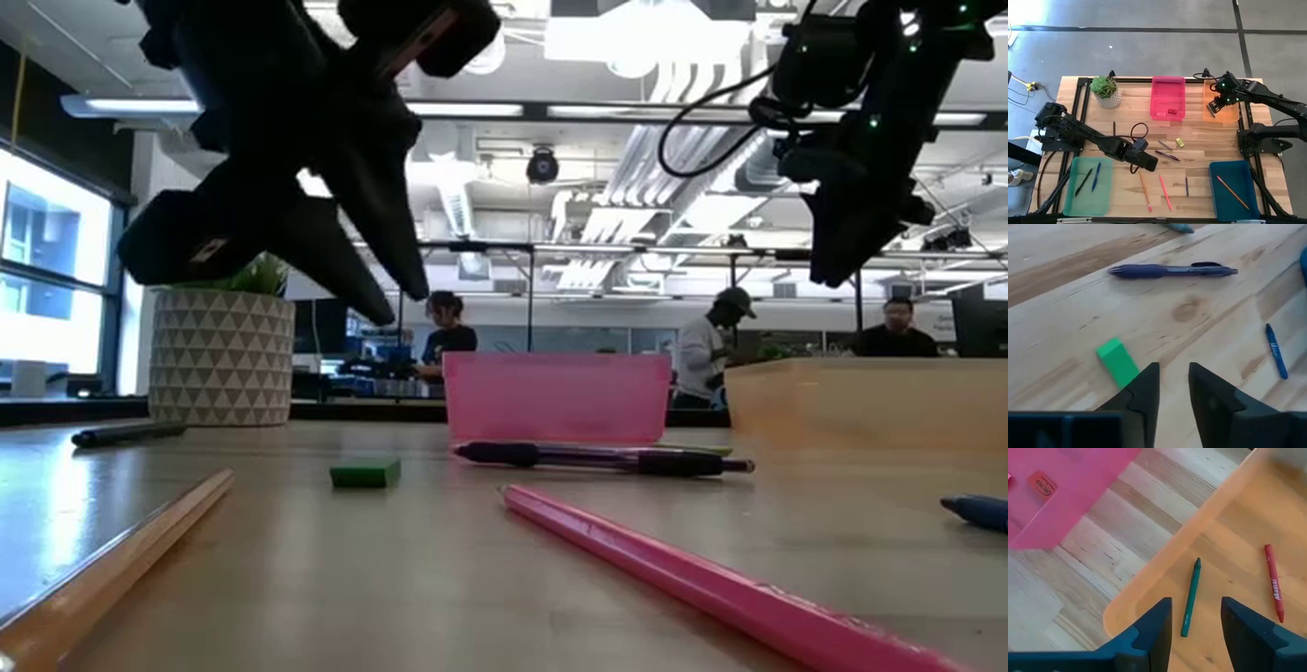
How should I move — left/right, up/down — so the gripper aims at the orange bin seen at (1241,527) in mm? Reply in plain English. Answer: Move 63 millimeters to the right and 12 millimeters up to align with the orange bin seen at (1241,527).
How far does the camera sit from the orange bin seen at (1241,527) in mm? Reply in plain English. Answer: Roughly 253 millimeters.
